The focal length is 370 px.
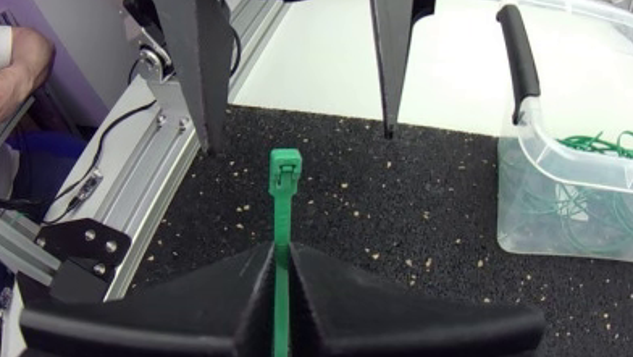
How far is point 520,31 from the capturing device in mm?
214

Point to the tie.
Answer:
(286, 231)

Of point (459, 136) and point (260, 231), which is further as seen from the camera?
point (459, 136)

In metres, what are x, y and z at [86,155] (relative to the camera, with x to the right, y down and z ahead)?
(-0.363, -0.031, 0.500)

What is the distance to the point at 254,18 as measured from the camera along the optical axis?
57.2cm

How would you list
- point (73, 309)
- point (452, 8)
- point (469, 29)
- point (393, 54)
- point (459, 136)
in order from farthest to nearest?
point (452, 8) > point (469, 29) > point (459, 136) > point (393, 54) > point (73, 309)

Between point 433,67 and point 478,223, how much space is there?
24.2 centimetres

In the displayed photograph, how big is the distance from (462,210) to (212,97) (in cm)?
29.2

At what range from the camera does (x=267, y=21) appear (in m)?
0.574

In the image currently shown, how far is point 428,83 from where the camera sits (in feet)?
1.504

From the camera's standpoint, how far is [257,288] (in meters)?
0.067

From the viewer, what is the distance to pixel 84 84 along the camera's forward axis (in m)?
1.286

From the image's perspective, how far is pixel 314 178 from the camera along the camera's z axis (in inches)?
15.61

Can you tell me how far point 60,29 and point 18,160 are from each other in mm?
700

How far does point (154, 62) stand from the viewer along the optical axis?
37.0cm

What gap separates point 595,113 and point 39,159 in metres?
1.051

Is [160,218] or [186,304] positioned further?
[160,218]

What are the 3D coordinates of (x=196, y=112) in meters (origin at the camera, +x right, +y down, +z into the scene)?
(-0.041, -0.023, 0.120)
